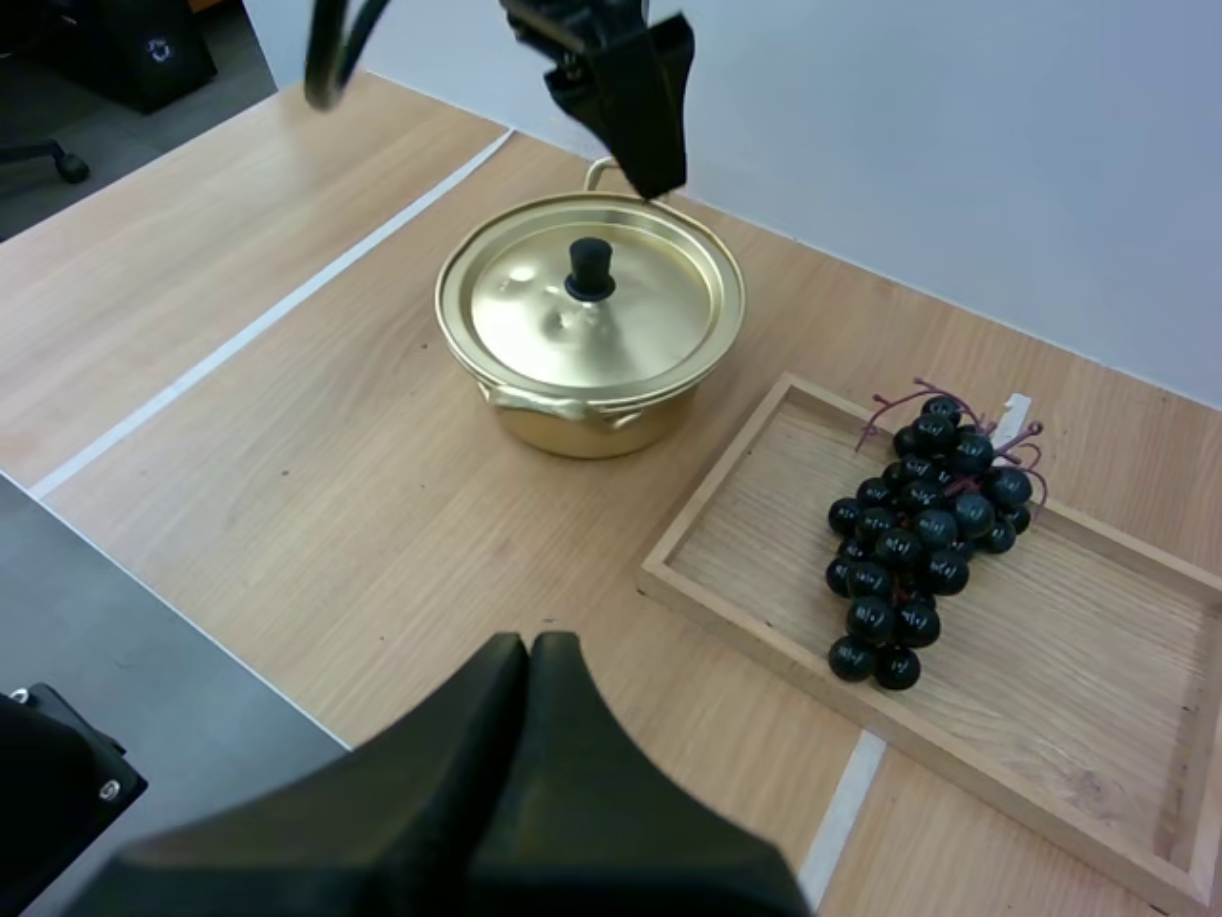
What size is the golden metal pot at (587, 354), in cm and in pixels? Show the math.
Real size ≈ 16.4 cm
Edge pixels: (523, 206), (677, 424)
Size in the image = √((677 - 523)² + (424 - 206)²) = 267 px
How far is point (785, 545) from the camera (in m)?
0.391
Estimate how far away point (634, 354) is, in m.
0.382
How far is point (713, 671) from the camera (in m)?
0.359
